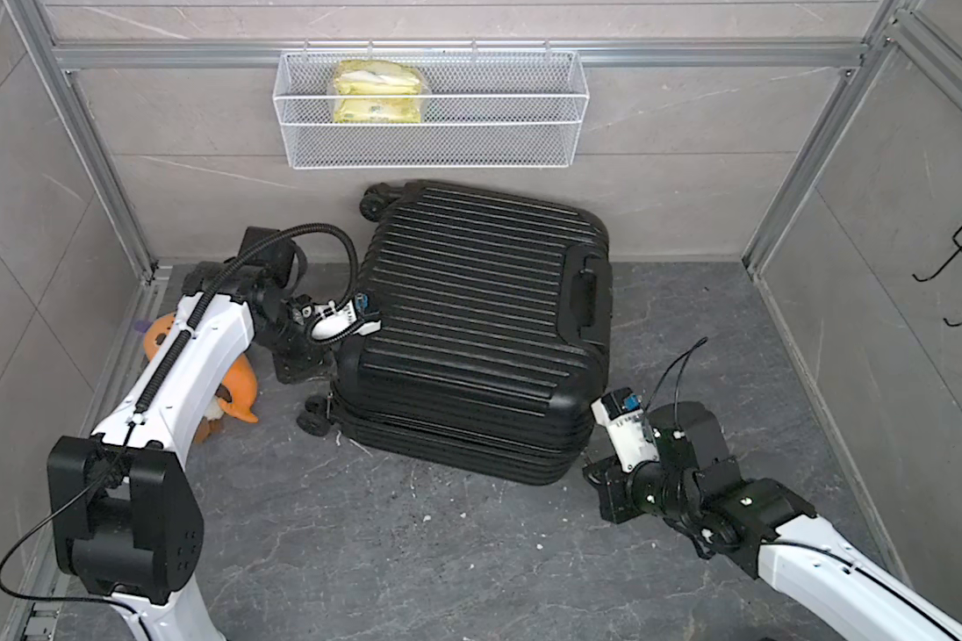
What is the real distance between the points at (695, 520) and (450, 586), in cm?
35.9
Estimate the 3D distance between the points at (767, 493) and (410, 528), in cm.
47.3
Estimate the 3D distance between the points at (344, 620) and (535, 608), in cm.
24.9
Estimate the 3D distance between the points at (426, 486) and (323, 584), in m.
0.197
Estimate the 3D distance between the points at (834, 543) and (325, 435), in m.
0.668
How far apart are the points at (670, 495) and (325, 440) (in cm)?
51.5
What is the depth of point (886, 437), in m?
0.948
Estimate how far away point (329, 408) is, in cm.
92.1
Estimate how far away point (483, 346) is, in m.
0.831
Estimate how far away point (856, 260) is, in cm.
100.5
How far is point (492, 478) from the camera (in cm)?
93.8
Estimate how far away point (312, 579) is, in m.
0.860
